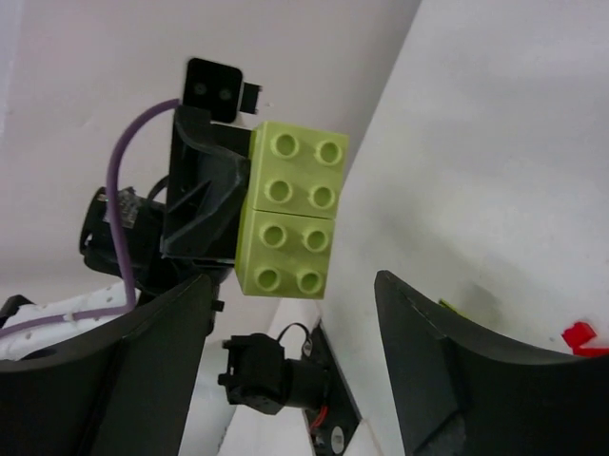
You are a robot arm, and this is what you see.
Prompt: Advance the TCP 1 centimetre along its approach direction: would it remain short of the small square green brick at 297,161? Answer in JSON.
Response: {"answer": true}

